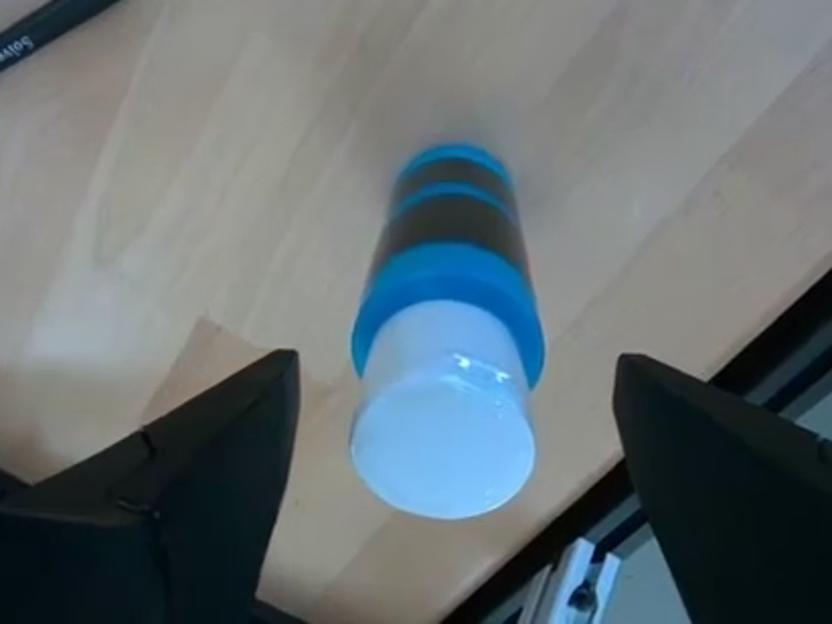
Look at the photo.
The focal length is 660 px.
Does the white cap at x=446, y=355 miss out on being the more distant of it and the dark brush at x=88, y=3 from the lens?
Yes.
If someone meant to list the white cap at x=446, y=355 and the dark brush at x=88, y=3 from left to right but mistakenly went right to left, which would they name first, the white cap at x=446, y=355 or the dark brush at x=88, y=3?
The white cap.
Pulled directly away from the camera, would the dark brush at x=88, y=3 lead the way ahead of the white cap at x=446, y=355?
Yes.
